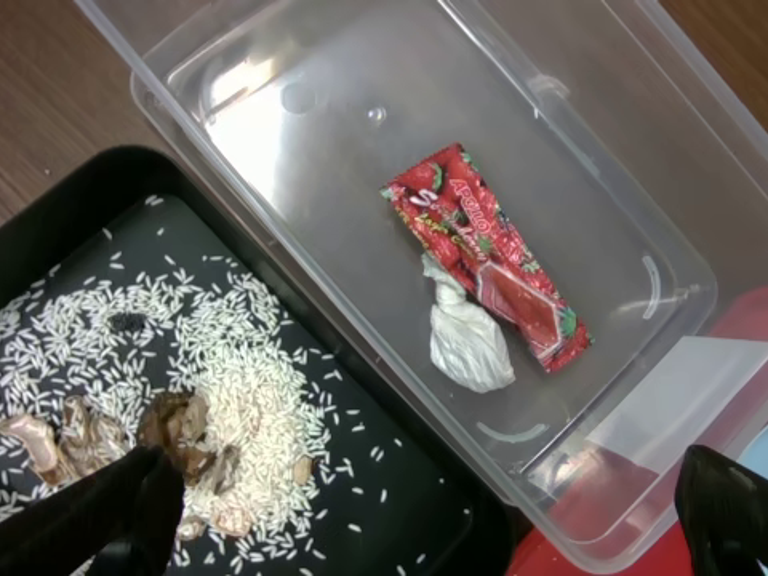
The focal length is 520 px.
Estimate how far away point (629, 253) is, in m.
0.32
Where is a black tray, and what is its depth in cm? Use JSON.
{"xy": [445, 522], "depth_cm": 27.7}
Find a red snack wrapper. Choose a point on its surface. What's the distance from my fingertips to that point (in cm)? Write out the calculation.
Where the fingertips would meet: at (425, 473), depth: about 9.5 cm
Red snack wrapper: at (440, 197), depth: about 28.0 cm
Forward = object depth - fingertip depth = 28.0 - 9.5 = 18.5 cm
Right of the fingertips: about 0.6 cm
Down from the fingertips: about -8.3 cm
Straight-line distance = sqrt(forward^2 + right^2 + down^2) = sqrt(18.5^2 + 0.6^2 + (-8.3)^2) = 20.3 cm
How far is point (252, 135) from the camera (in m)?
0.29
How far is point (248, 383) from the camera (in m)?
0.27
